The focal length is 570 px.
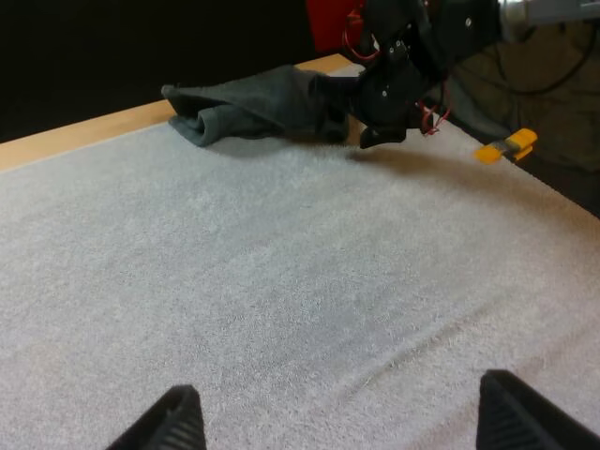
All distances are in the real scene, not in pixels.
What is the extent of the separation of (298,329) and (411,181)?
0.253 metres

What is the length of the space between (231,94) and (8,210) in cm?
26.0

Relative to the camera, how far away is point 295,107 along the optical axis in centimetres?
67.0

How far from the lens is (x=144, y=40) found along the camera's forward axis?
0.772 meters

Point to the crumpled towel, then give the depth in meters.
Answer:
[254,108], 0.652 meters

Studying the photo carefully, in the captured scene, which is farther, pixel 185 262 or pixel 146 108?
pixel 146 108

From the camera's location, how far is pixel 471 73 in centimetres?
92.9

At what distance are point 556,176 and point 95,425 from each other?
62.1 cm

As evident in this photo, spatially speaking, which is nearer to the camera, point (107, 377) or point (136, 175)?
point (107, 377)

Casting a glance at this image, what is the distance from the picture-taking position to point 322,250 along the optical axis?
0.570 metres

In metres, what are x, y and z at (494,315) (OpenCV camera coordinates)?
(0.168, 0.076, 0.541)

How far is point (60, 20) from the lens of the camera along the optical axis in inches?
27.83

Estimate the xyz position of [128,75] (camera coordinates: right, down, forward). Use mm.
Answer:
(-244, -207, 749)

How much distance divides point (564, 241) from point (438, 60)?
25.2 cm

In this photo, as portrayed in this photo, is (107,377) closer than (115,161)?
Yes

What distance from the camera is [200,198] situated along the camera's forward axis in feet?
1.961

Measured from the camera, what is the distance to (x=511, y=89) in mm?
890

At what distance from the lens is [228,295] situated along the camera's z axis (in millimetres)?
516
